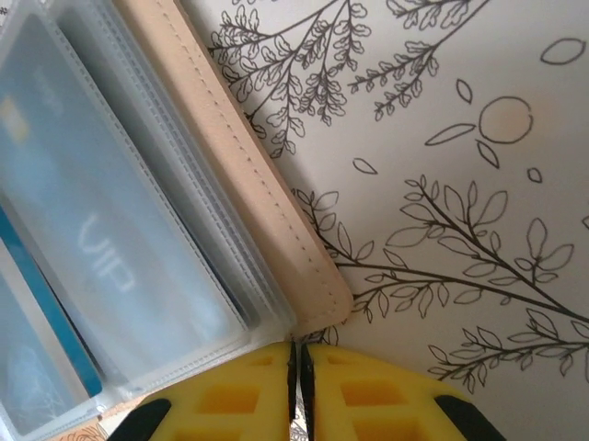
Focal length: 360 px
camera-to-pale blue card marked VIP at (106, 248) distance	10.4 cm.
lens-to-spot at pixel (193, 164) distance	9.0 cm.
range the spot at pixel (193, 164) to the pale blue card marked VIP at (106, 248)	4.0 cm.
distance from the spot at pixel (163, 391) to the spot at pixel (249, 332)	3.2 cm.
